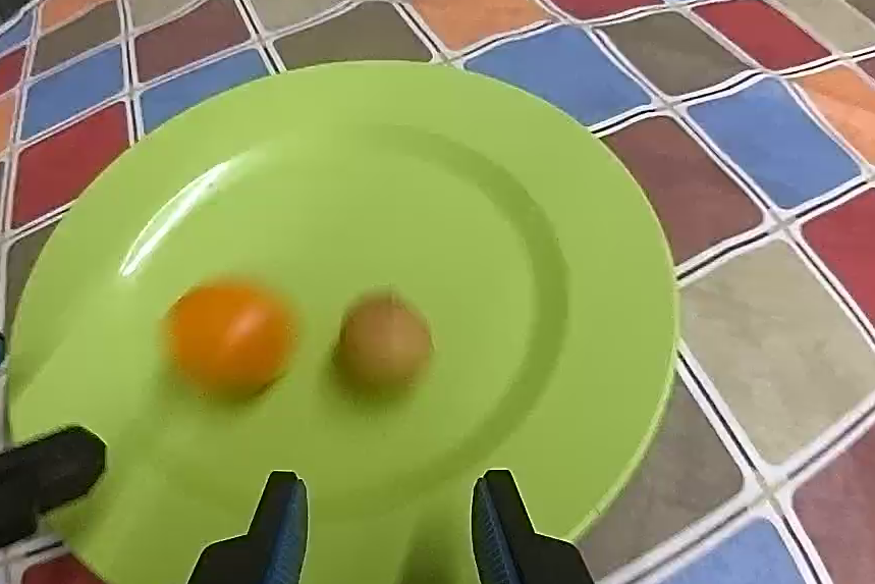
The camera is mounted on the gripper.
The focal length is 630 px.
[INFO] the small brown speckled fruit at (382, 351) depth: 16.8 centimeters
[INFO] estimated width of the orange at (229, 332): 3.6 centimeters
[INFO] width of the small brown speckled fruit at (382, 351) in scene: 2.6 centimeters
[INFO] deeper object, the green plate vs the orange at (229, 332): the green plate
